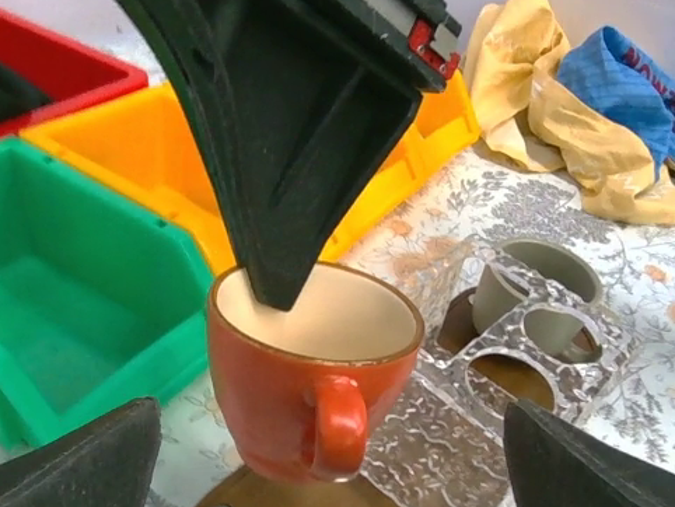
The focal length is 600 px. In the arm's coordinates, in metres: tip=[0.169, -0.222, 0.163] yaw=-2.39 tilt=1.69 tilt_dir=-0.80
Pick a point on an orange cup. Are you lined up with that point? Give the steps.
Orange cup: at (311, 364)
Where the gripper would land if lowered vertically: (333, 411)
Offset right in the picture ~ -0.006 m
Offset up in the picture ~ 0.010 m
Picture right, in the arm's axes = (cos(yaw), sin(yaw)) = (cos(-2.39), sin(-2.39)) = (-0.731, -0.683)
Picture up, in the arm's axes = (-sin(yaw), cos(yaw)) = (0.683, -0.731)
Move = offset right * picture right + offset up * picture up = -0.006 * (-0.731, -0.683) + 0.010 * (0.683, -0.731) = (0.011, -0.003) m
New position = tip + move = (0.169, -0.222) + (0.011, -0.003) = (0.180, -0.225) m
Length of the move = sqrt(0.011**2 + (-0.003)**2) = 0.011 m
Lined up (within 0.02 m)? 0.011 < 0.02, so yes
